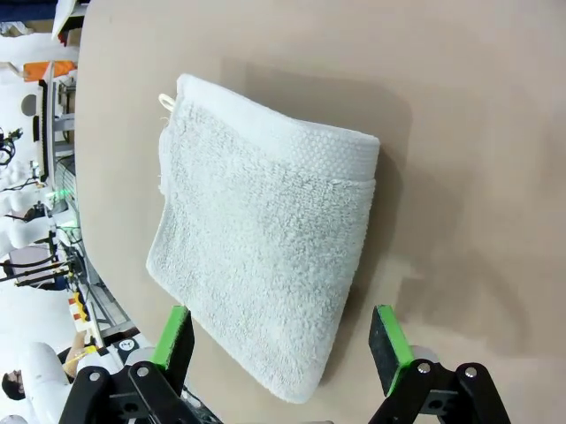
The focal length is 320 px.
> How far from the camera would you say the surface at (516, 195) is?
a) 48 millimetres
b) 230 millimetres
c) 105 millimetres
c
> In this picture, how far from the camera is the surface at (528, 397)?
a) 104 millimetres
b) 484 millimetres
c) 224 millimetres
a
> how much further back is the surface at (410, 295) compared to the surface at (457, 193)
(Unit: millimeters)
23 millimetres
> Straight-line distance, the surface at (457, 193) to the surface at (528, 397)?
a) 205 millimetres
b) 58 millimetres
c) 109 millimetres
c
